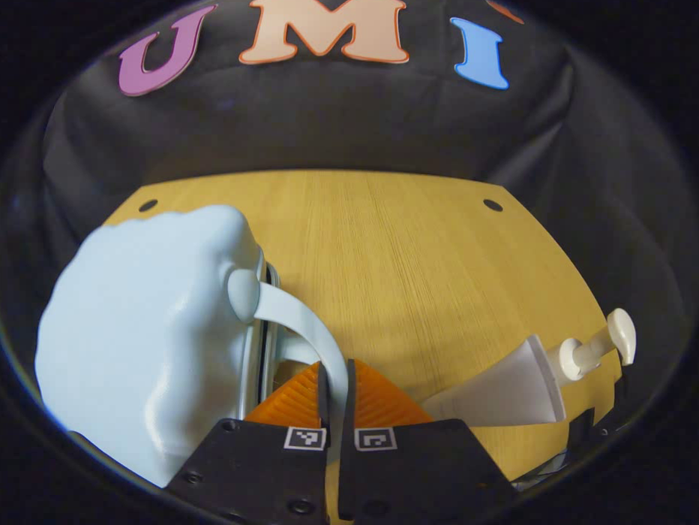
- depth to the wooden table at (404, 261) (cm): 33.1
- point (268, 368) z distance from camera (cm): 13.9
- camera range to the pale blue suitcase at (148, 342) (cm): 8.4
- point (171, 289) depth value (cm): 10.1
